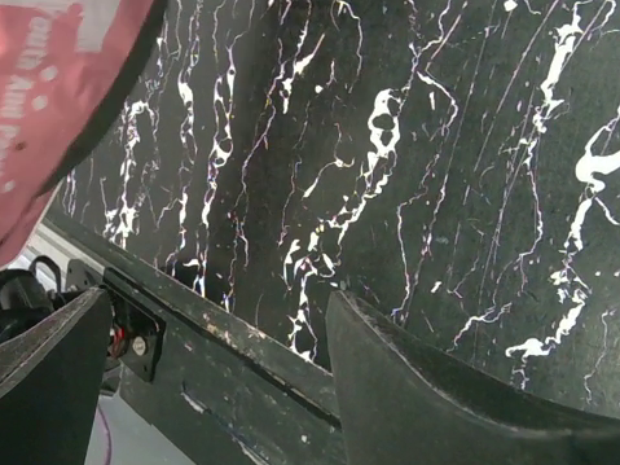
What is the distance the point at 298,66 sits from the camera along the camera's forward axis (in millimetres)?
425

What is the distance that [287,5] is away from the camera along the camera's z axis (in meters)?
0.43

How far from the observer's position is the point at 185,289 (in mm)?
519

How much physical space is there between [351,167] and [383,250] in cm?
6.2

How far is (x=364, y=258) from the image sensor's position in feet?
1.29

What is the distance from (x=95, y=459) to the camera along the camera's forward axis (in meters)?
0.63

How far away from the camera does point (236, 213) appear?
47.1 centimetres

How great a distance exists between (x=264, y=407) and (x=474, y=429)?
416 mm

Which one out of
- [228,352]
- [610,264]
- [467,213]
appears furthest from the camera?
[228,352]

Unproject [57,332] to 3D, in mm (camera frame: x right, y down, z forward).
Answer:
(-49, 19, 103)

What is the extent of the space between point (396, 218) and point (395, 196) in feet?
0.05

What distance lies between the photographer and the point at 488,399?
0.271 ft

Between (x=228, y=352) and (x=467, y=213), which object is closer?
(x=467, y=213)

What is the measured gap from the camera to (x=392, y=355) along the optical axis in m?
0.10

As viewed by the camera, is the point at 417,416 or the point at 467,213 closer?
the point at 417,416

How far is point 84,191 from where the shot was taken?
0.64 m

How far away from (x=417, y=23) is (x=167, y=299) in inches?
13.27

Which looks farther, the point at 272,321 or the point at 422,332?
the point at 272,321

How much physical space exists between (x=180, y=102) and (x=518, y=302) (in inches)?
13.43

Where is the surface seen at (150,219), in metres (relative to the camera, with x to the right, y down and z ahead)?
(-0.162, -0.013, 0.551)

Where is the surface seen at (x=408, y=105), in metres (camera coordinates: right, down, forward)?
(0.061, -0.081, 0.368)

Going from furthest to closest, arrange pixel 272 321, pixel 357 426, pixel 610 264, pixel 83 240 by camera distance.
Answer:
pixel 83 240, pixel 272 321, pixel 610 264, pixel 357 426

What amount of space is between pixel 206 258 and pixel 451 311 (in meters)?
0.23
